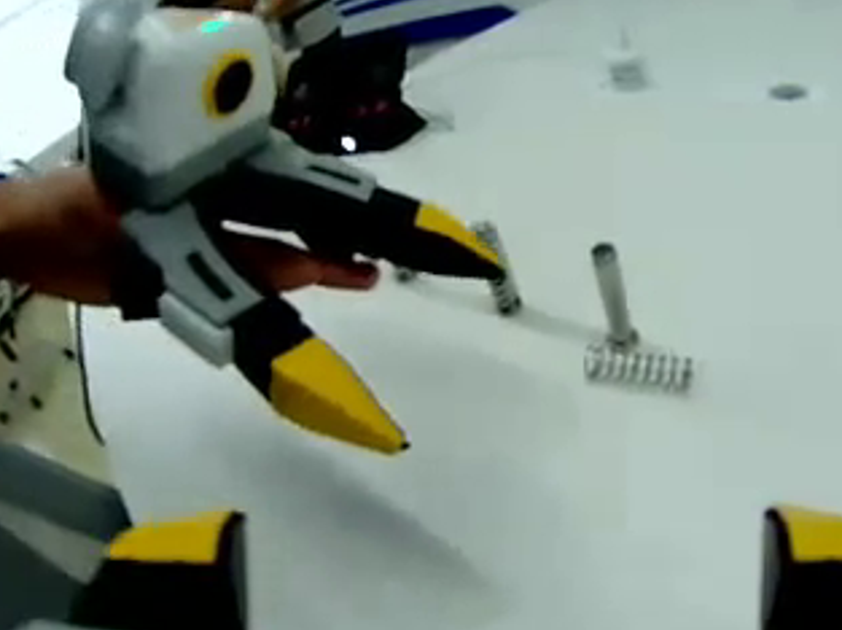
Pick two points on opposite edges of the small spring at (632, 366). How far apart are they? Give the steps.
Real size ≈ 5.3 cm
Opposite edges: (584, 360), (693, 375)
Size in pixels = √((693 - 584)² + (375 - 360)²) = 110 px
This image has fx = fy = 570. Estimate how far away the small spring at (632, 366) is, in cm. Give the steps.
Depth = focal length · real size / size in pixels = 570 · 5.3 / 110 = 27.5 cm
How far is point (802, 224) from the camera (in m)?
0.312
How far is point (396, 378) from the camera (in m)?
0.310
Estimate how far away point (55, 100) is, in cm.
307.6
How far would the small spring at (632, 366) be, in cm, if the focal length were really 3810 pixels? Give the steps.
Depth = focal length · real size / size in pixels = 3810 · 5.3 / 110 = 183.6 cm
